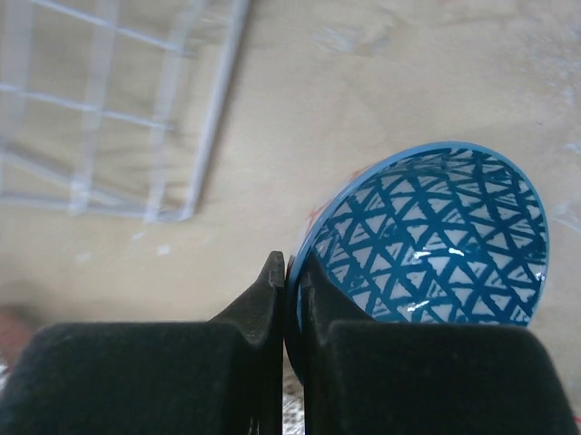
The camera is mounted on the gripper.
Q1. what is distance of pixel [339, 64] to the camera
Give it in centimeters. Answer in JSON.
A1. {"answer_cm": 20.8}

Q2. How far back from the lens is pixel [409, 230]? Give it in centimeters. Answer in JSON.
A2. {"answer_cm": 17.7}

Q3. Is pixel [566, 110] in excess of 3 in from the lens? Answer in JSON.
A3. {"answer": true}

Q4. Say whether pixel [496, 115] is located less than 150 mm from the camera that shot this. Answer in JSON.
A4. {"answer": false}

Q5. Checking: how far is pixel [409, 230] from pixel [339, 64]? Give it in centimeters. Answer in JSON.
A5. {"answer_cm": 10.6}

